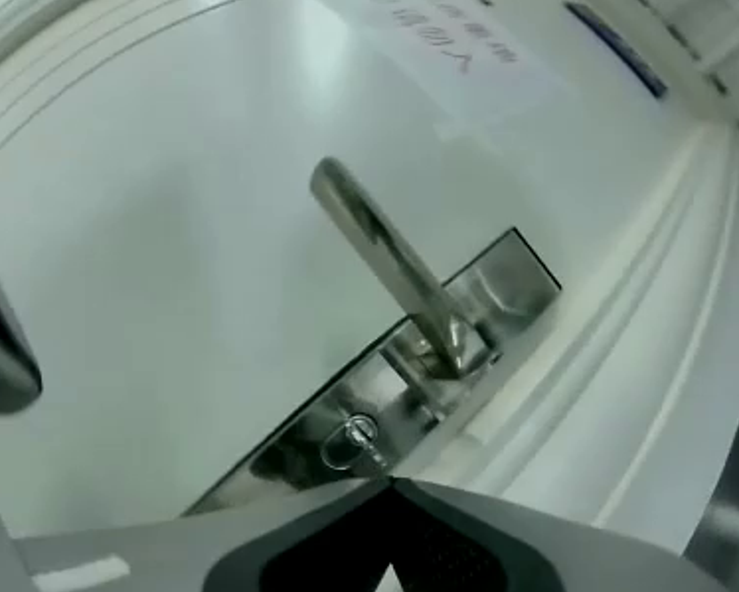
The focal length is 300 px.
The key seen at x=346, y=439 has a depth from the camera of 17.0 cm.
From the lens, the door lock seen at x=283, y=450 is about 16.6 cm away.
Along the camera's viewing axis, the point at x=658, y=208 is 25.3 cm out.
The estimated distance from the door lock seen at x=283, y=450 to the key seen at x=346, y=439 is 4.0 cm.
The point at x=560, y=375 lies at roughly 18.1 cm from the camera.
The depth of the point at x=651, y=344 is 18.3 cm.
